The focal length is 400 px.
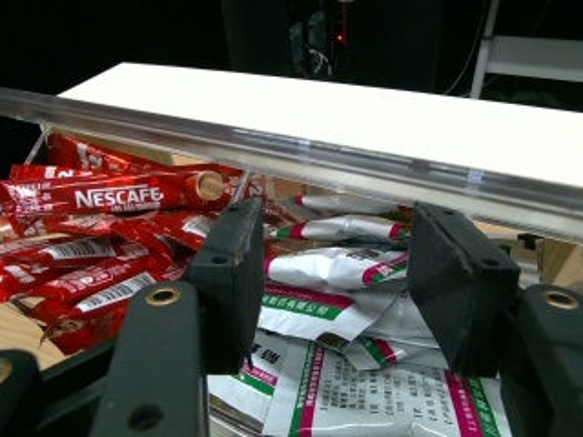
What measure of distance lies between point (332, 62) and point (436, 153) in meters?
1.783

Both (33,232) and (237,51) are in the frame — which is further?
(237,51)

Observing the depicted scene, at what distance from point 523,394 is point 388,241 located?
87mm

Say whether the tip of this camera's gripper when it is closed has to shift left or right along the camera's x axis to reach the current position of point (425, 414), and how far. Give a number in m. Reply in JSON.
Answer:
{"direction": "right", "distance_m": 0.028}

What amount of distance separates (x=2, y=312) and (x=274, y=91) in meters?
0.436

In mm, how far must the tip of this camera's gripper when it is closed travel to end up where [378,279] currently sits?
26

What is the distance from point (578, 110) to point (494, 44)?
0.599 meters

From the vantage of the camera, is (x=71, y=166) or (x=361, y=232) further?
(x=71, y=166)

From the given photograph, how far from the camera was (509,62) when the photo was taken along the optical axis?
1.571 m

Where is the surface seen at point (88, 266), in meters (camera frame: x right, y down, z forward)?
(-0.087, 0.021, 0.173)

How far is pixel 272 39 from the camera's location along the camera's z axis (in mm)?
1193

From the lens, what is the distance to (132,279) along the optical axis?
0.159 m

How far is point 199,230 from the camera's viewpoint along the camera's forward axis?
159 millimetres

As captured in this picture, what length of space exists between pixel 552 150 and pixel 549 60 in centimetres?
174.6

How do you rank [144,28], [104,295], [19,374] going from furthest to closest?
[144,28] > [104,295] > [19,374]

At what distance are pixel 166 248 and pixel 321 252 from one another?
63mm

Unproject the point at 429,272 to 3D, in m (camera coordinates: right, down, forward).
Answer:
(0.031, 0.012, 0.089)

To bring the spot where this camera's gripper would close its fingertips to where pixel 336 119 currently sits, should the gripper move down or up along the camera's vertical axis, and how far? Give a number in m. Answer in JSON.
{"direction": "up", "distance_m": 0.048}

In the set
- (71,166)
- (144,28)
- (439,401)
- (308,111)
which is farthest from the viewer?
(144,28)

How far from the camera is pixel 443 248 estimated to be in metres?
0.081

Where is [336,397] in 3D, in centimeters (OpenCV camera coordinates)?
(1.5, 5.9, 12.9)

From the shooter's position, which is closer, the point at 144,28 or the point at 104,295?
the point at 104,295

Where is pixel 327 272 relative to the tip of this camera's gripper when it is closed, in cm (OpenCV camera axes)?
(0.0, 1.3, 2.9)

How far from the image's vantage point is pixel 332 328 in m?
0.127

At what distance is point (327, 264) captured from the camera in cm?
14.2

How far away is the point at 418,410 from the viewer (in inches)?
4.78

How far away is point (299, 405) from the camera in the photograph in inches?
5.07
